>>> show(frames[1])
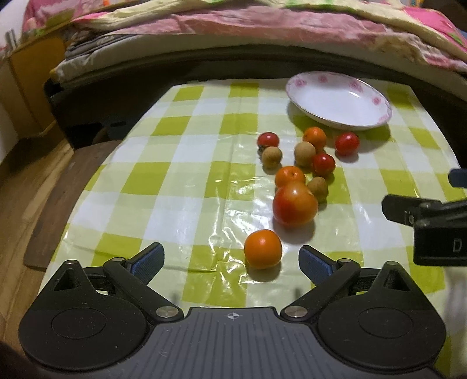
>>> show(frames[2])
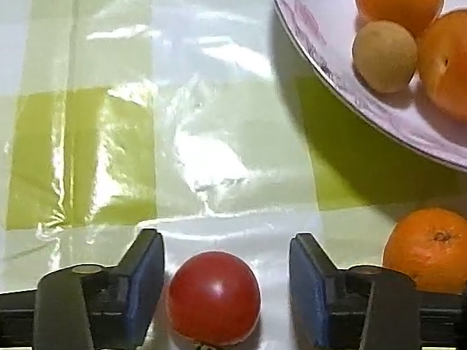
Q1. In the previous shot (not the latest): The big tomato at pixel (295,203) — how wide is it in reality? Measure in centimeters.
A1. It measures about 4.3 cm.

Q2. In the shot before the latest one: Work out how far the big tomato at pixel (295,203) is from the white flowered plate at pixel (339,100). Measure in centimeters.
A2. My estimate is 27.1 cm.

